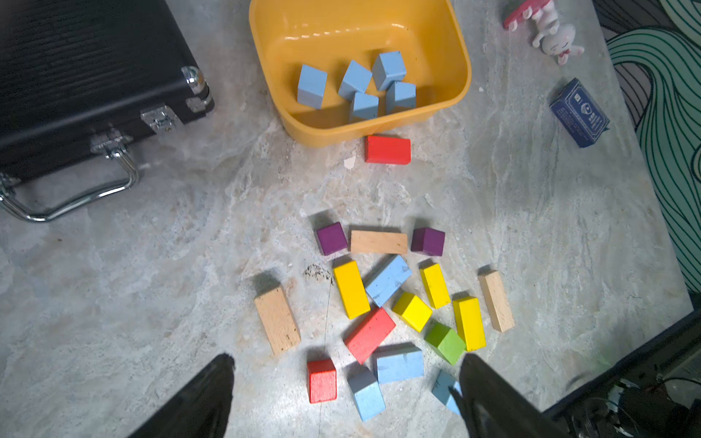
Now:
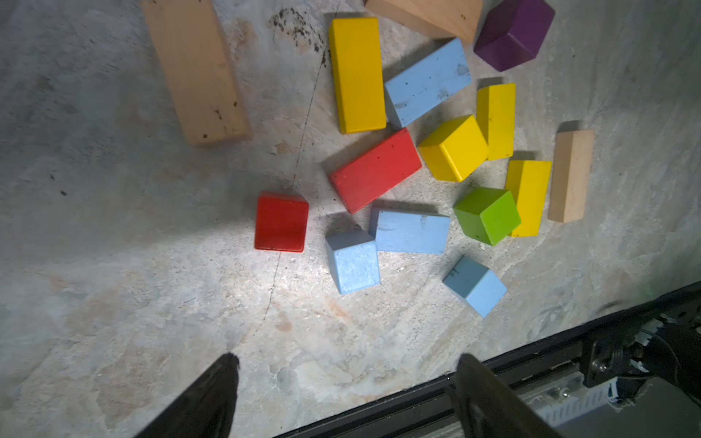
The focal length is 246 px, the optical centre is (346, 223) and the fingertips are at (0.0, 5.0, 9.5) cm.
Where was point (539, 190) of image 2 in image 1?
[476, 315]
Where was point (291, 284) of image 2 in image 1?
[330, 418]
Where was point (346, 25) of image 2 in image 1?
[340, 269]
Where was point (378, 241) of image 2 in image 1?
[380, 378]
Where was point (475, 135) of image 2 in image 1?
[420, 305]
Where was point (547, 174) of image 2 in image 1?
[478, 304]
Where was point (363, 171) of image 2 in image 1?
[362, 336]
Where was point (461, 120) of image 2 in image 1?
[412, 294]
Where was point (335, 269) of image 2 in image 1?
[356, 404]
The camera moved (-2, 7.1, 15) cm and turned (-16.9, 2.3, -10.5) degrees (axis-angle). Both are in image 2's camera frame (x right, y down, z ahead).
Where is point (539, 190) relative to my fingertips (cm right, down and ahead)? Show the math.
Same point in image 1: (476, 315)
Lens distortion: small
Without the rotation = (476, 315) rotated by (16.9, -2.3, 10.5) degrees = (444, 257)
Shift in x = 444 - 539 = -95 px
Pixels from centre = 444 - 346 = 98 px
Depth = (focal length * move right - pixels from centre * move ahead) / shift = (246 * (-2) - 98 * 15) / (-95) = (-492 - 1470) / (-95) = -1962 / (-95) = 20.7 cm
Right of the camera: about 16.4 cm
Down from the camera: about -2.6 cm
Offset = (right, down, depth) - fingertips = (16.4, -2.6, 20.7) - (0.0, 5.0, 9.5) = (16.4, -7.6, 11.2) cm
Between the fingers? no
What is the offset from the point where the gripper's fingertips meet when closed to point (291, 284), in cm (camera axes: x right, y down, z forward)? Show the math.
Same point in image 1: (330, 418)
Lens distortion: small, but non-square pixels can throw off triangulation
Estimated depth: about 18.5 cm
Right of the camera: about -4.1 cm
Down from the camera: about 4.3 cm
Offset = (right, down, depth) - fingertips = (-4.1, 4.3, 18.5) - (0.0, 5.0, 9.5) = (-4.1, -0.7, 9.0) cm
Between the fingers? no
